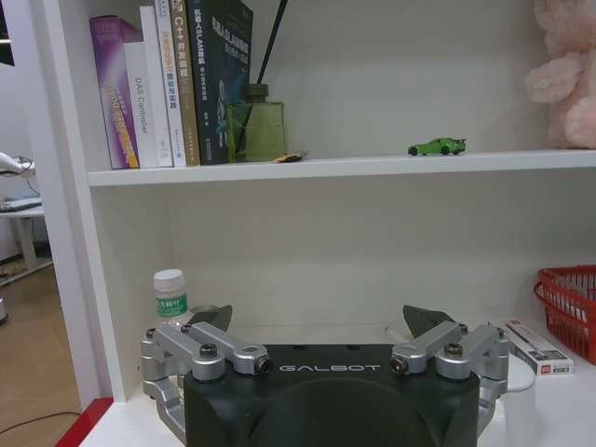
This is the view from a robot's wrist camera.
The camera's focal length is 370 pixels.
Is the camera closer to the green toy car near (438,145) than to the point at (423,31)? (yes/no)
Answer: yes
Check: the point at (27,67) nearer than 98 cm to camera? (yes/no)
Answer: yes
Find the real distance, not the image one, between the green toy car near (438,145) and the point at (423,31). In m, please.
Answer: approximately 0.257 m
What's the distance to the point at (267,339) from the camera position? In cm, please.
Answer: approximately 72.2 cm
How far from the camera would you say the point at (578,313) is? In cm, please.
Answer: approximately 59.1 cm
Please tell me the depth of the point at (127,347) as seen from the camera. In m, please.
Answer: approximately 0.562 m
